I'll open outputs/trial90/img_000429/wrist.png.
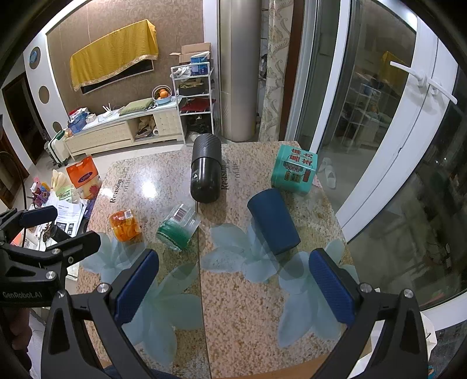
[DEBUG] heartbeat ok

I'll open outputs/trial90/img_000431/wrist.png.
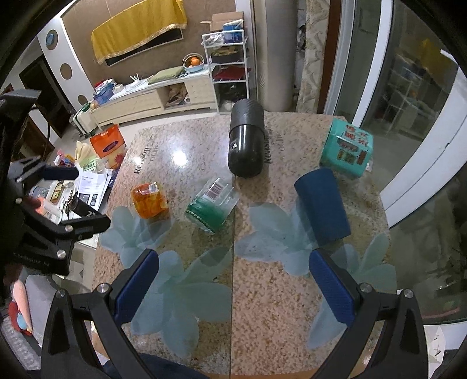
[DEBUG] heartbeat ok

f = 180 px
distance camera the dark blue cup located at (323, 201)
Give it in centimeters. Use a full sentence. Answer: The dark blue cup located at (323, 201) appears at a camera distance of 25.7 centimetres.
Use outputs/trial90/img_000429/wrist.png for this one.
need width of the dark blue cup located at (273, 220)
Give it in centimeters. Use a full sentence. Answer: The dark blue cup located at (273, 220) is approximately 6.3 centimetres in width.
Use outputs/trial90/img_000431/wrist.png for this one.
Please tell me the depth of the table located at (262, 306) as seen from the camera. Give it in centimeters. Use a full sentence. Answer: Relative to the camera, the table located at (262, 306) sits at a depth of 24.7 centimetres.
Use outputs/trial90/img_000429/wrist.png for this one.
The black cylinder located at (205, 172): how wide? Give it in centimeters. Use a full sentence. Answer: The estimated width of the black cylinder located at (205, 172) is 7.1 centimetres.
